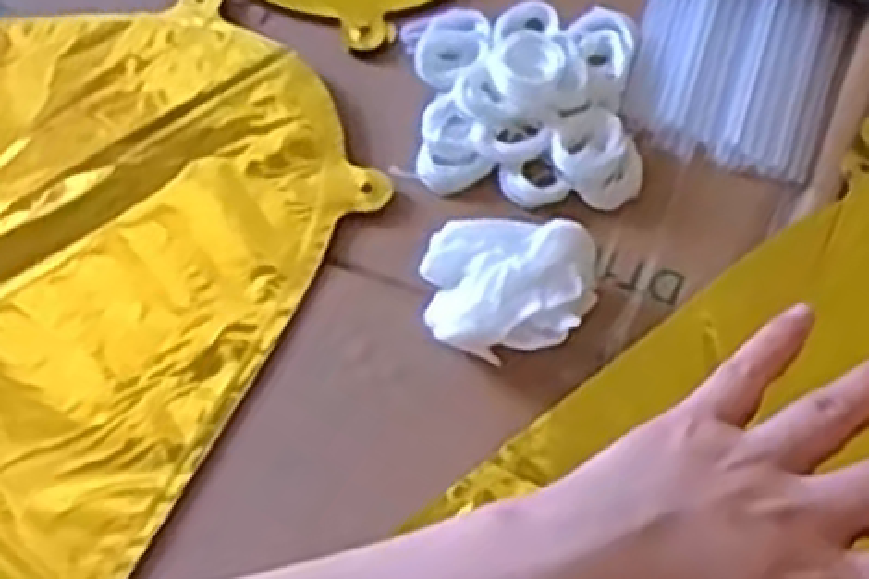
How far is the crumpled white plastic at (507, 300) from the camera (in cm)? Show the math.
Edge pixels: (418, 273), (597, 273)
Real size ≈ 5.7 cm
Size in the image = 597 - 418 = 179 px
Focal length ≈ 1340 px
Distance = focal length · real size / size in the image = 1340 · 5.7 / 179 = 42.7 cm
